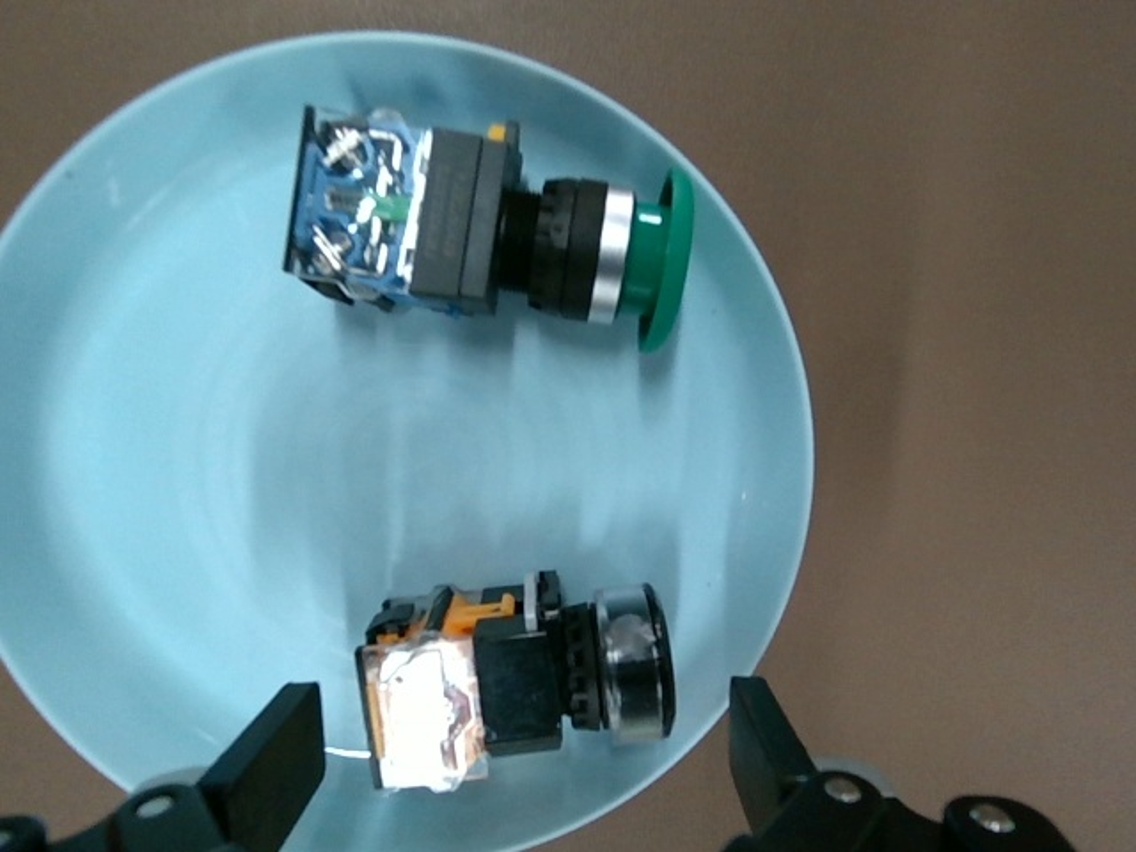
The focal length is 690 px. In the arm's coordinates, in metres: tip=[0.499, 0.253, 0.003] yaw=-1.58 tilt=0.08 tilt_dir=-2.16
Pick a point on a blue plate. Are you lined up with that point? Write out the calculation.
Blue plate: at (160, 531)
Spot straight below the gripper: (530, 693)
Error right in the image: about -0.086 m
Error up in the image: about 0.041 m
Image right, in the arm's axes = (cos(yaw), sin(yaw)) = (cos(-1.58), sin(-1.58)) = (-0.009, -1.000)
Image up, in the arm's axes = (-sin(yaw), cos(yaw)) = (1.000, -0.009)
Move = error right * image right + error up * image up = -0.086 * (-0.009, -1.000) + 0.041 * (1.000, -0.009) = (0.042, 0.086) m
Target = tip + move = (0.499, 0.253) + (0.042, 0.086) = (0.541, 0.339) m
Distance to move = sqrt(0.042^2 + 0.086^2) = 0.096 m
Lined up (within 0.02 m)? 0.096 >= 0.02, so no
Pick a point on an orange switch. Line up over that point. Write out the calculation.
Orange switch: at (515, 684)
Spot straight below the gripper: (530, 693)
Error right in the image: about -0.003 m
Error up in the image: about 0.011 m
Image right, in the arm's axes = (cos(yaw), sin(yaw)) = (cos(-1.58), sin(-1.58)) = (-0.009, -1.000)
Image up, in the arm's axes = (-sin(yaw), cos(yaw)) = (1.000, -0.009)
Move = error right * image right + error up * image up = -0.003 * (-0.009, -1.000) + 0.011 * (1.000, -0.009) = (0.011, 0.003) m
Target = tip + move = (0.499, 0.253) + (0.011, 0.003) = (0.510, 0.256) m
Distance to move = sqrt(0.011^2 + 0.003^2) = 0.011 m
Lined up before the move (within 0.02 m)? 0.011 < 0.02, so yes
